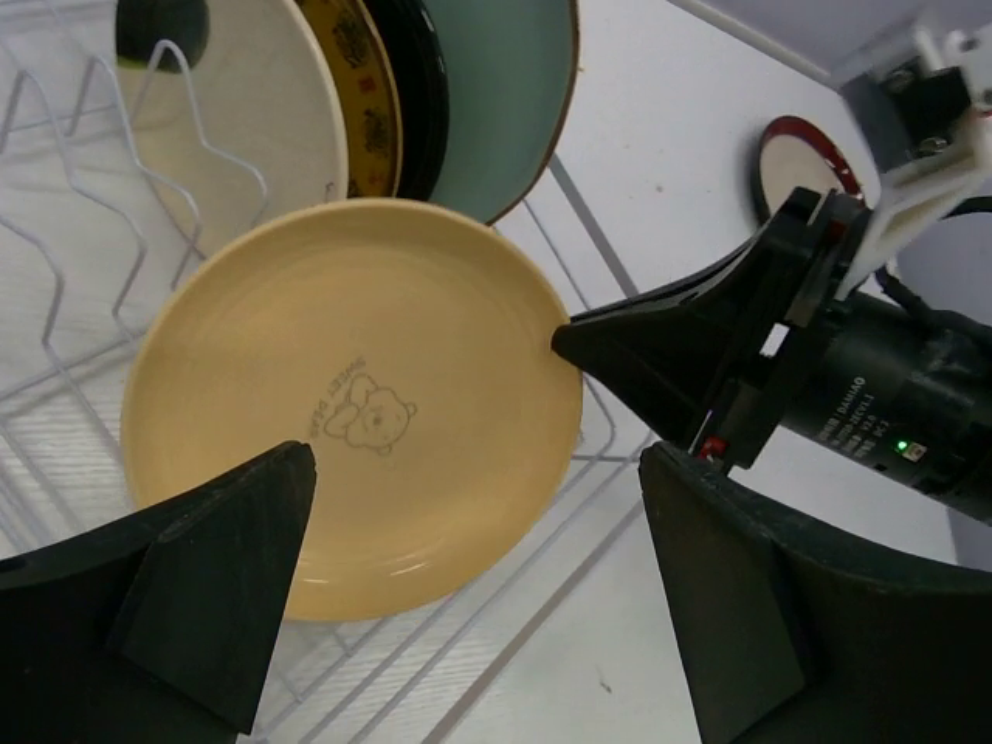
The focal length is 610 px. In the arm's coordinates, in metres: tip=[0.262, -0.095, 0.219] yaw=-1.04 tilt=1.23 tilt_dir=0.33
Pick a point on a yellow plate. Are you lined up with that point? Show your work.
Yellow plate: pixel (343, 24)
Going straight down, the gripper lands at: (296, 507)
Gap right in the picture ≈ -0.027 m (as if seen from straight overhead; perspective puts the point's pixel right of the landing spot)
Gap up in the picture ≈ 0.191 m
Picture right, in the arm's axes = (cos(yaw), sin(yaw)) = (cos(-1.04), sin(-1.04)) = (0.506, -0.862)
Picture up, in the arm's axes = (-sin(yaw), cos(yaw)) = (0.862, 0.506)
Move = gap right × picture right + gap up × picture up = -0.027 × (0.506, -0.862) + 0.191 × (0.862, 0.506) = (0.151, 0.120) m
New position = tip + move = (0.262, -0.095) + (0.151, 0.120) = (0.413, 0.025) m
Distance to move = √(0.151² + 0.120²) = 0.193 m
Lined up (within 0.02 m)? 0.193 ≥ 0.02, so no
